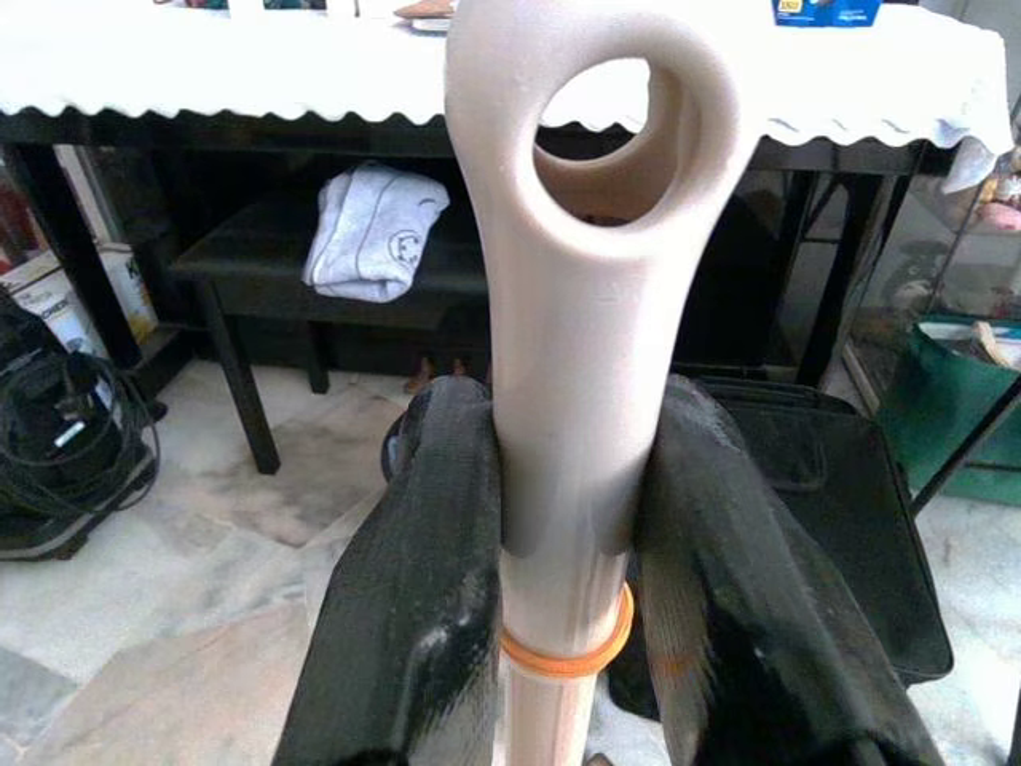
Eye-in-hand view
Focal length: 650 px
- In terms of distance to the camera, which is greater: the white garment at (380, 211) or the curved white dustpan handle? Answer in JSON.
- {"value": "white garment"}
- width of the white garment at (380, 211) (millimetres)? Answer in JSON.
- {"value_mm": 149}
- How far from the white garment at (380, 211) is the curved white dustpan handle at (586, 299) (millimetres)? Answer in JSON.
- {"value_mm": 887}
